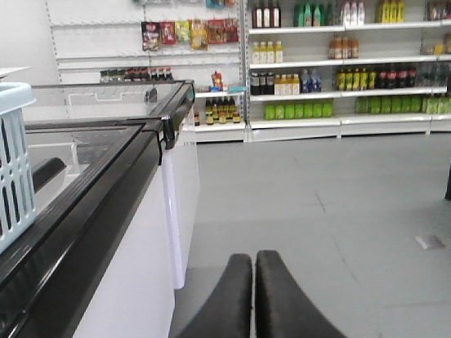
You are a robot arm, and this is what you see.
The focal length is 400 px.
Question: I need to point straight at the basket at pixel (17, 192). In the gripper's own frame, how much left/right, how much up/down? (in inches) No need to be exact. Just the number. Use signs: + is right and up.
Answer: [-9, -4]

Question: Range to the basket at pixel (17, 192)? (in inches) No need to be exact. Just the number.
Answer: 16

